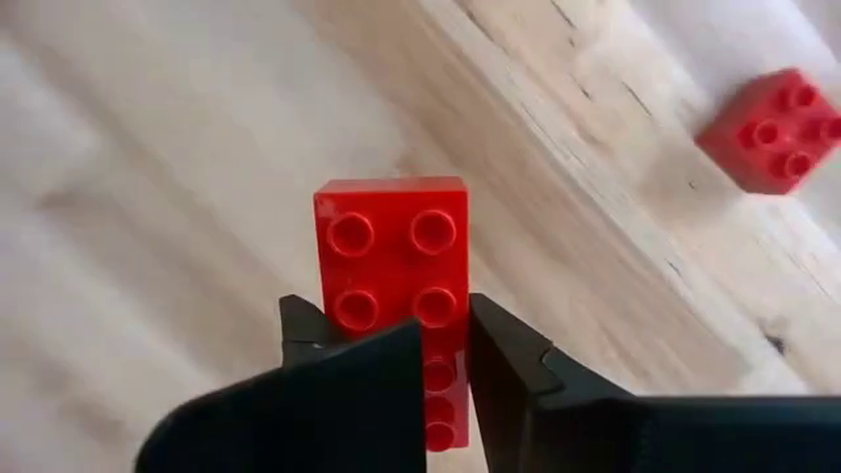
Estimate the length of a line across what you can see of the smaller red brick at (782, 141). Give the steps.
Real size ≈ 3.8 cm
Endpoints: (736, 94), (811, 170)
Apparent size = √((811 - 736)² + (170 - 94)²) = 107 px
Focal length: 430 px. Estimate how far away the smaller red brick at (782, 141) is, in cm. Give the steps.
Depth = focal length · real size / apparent size = 430 · 3.8 / 107 = 15.3 cm
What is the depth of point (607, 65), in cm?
16.2
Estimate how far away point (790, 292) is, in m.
0.176
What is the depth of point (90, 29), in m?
0.158
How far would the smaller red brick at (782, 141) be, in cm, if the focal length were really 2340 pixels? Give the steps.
Depth = focal length · real size / apparent size = 2340 · 3.8 / 107 = 83.1 cm
